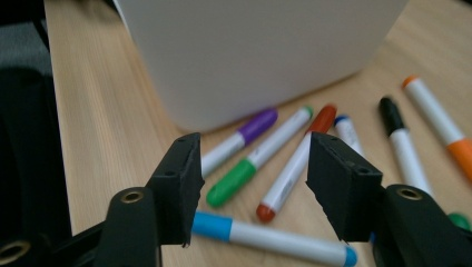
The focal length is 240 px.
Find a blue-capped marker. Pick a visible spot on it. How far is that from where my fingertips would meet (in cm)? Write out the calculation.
Where the fingertips would meet: pixel (254, 147), depth: about 11.2 cm
Blue-capped marker: pixel (267, 237), depth: about 17.0 cm
Forward = object depth - fingertip depth = 17.0 - 11.2 = 5.8 cm
Right of the fingertips: about 1.4 cm
Down from the fingertips: about 6.7 cm
Distance = sqrt(forward^2 + right^2 + down^2) = sqrt(5.8^2 + 1.4^2 + 6.7^2) = 9.0 cm
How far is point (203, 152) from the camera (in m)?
0.223
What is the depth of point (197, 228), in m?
0.173
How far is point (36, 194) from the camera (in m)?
0.241
